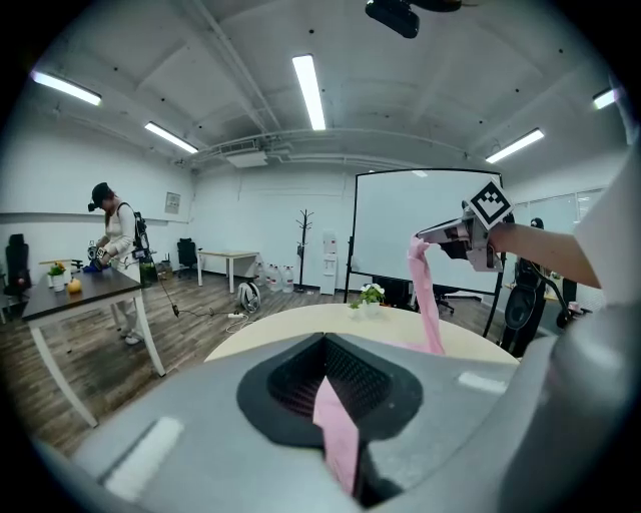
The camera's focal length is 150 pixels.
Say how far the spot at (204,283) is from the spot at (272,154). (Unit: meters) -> 3.15
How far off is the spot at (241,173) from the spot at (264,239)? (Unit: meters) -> 1.93
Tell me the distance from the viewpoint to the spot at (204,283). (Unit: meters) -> 2.89
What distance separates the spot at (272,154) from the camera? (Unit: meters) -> 2.66
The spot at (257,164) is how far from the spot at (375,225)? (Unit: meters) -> 3.28
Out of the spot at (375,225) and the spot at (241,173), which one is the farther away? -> spot at (241,173)
